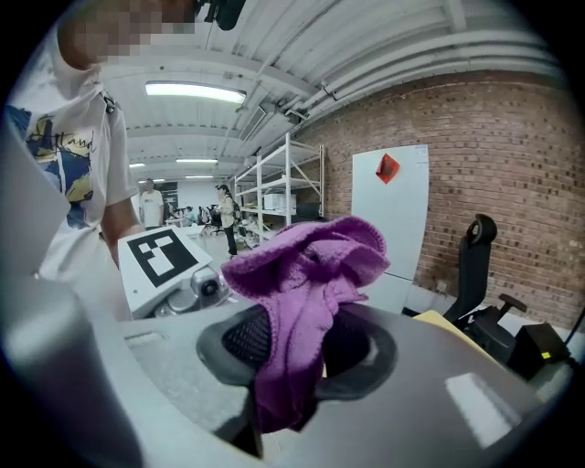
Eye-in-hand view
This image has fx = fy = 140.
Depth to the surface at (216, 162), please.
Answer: 3.67 metres
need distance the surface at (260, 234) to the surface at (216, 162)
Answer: 3.15 metres
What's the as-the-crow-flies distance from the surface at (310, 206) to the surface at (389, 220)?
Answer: 0.76 metres
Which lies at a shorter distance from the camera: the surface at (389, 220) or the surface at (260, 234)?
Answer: the surface at (389, 220)
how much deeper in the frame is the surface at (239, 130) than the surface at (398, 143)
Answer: 1.53 metres
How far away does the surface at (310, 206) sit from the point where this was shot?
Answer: 1.36 metres
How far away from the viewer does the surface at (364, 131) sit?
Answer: 1.31 metres
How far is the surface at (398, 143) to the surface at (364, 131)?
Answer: 0.45 metres
